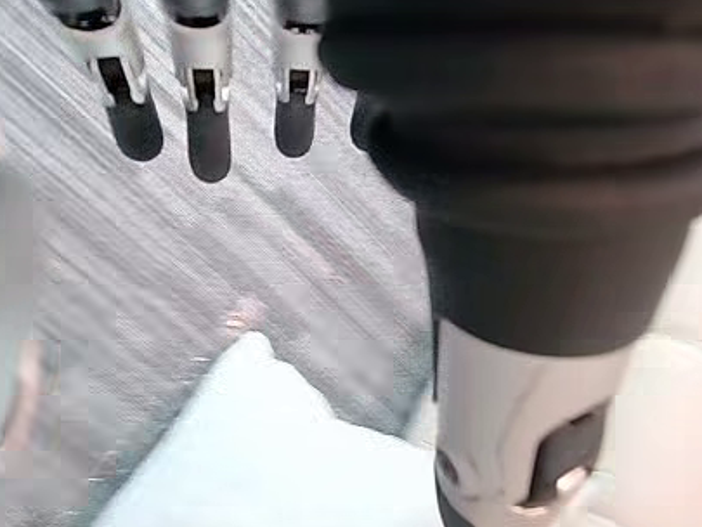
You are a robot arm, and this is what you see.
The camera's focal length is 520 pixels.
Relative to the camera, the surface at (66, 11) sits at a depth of 10.8 centimeters.
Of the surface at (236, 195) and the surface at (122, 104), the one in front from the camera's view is the surface at (122, 104).
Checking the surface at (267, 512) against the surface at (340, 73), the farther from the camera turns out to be the surface at (267, 512).
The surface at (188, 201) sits 60.9 centimeters from the camera.
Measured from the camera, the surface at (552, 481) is 8.5 centimeters away.
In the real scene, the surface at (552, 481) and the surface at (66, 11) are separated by 12.9 centimeters, point to point.
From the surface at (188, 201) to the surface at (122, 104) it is 48.4 centimeters.
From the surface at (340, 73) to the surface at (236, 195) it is 60.2 centimeters.
